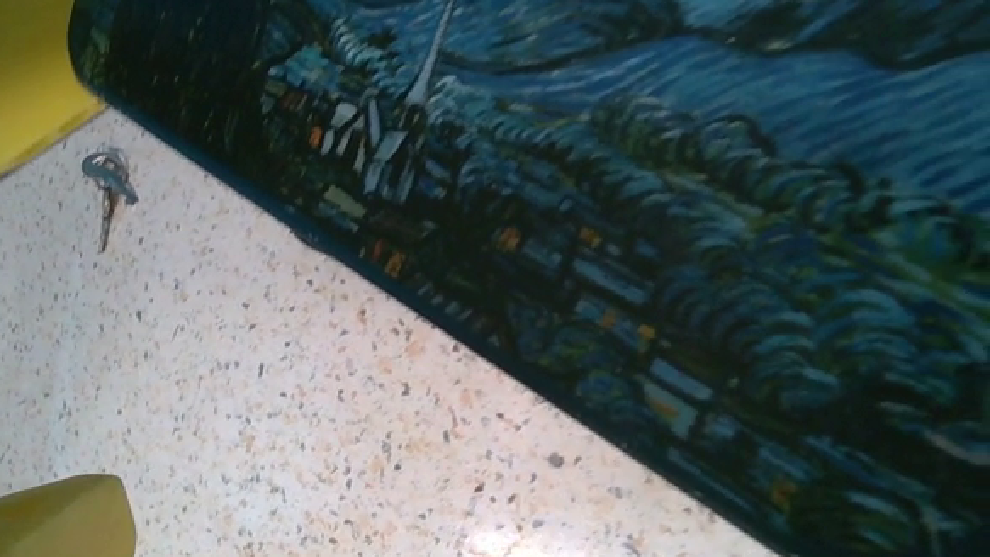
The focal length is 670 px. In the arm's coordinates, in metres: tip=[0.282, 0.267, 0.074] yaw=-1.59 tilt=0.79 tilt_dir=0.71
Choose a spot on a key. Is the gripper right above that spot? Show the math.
Key: pixel (107, 179)
Where the gripper would land: (622, 441)
Gap right in the image ≈ -0.212 m
Gap up in the image ≈ 0.087 m
Image right, in the arm's axes = (cos(yaw), sin(yaw)) = (cos(-1.59), sin(-1.59)) = (-0.019, -1.000)
Image up, in the arm's axes = (-sin(yaw), cos(yaw)) = (1.000, -0.019)
Move = gap right × image right + gap up × image up = -0.212 × (-0.019, -1.000) + 0.087 × (1.000, -0.019) = (0.091, 0.210) m
Target = tip + move = (0.282, 0.267) + (0.091, 0.210) = (0.373, 0.477) m
Distance to move = √(0.091² + 0.210²) = 0.229 m
Lined up (within 0.02 m)? 0.229 ≥ 0.02, so no
